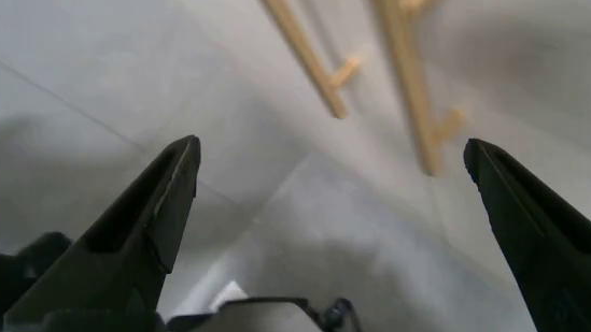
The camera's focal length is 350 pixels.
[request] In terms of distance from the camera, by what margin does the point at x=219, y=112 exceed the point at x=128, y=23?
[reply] ~175mm.
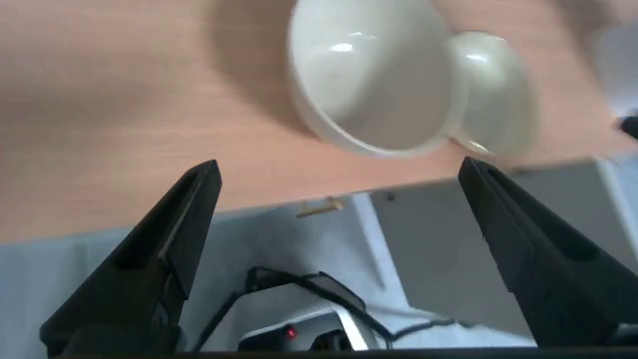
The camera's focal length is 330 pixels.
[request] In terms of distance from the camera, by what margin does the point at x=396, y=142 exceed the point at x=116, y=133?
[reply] ~57mm.
